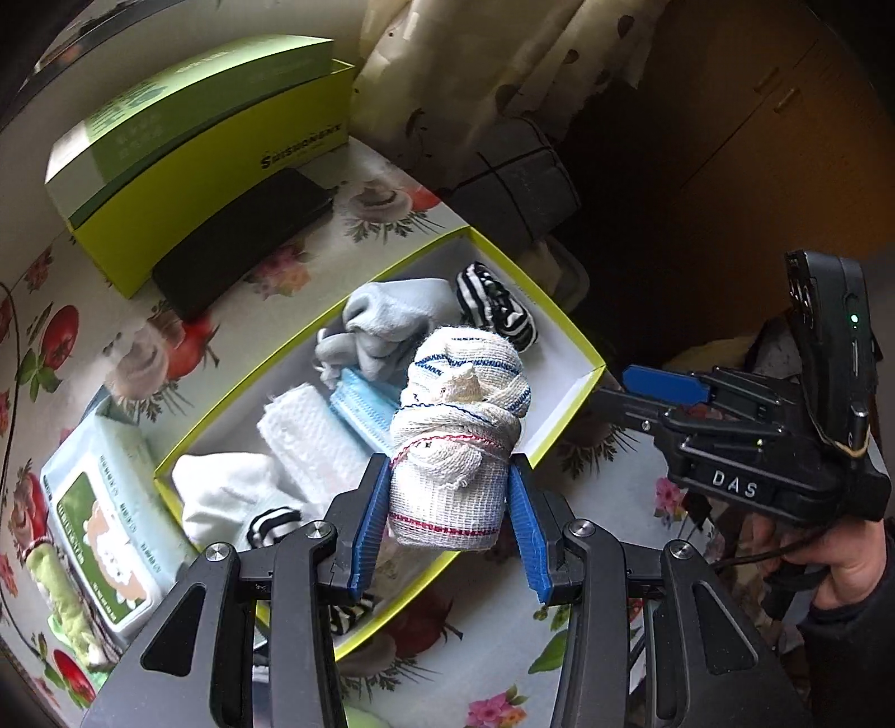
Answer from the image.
Horizontal move in the image needed to bring the rolled white cloth located at <456, 437> to the white towel located at <311, 434>: left.
direction to move the white towel located at <311, 434> to reach the black-and-white striped sock located at <495, 305>, left or right: right
direction to move the rolled white cloth located at <456, 437> to reach the black phone, left or right: left
To reach the blue mask, the white sock located at <224, 496> would have to move horizontally in the image, toward the right.
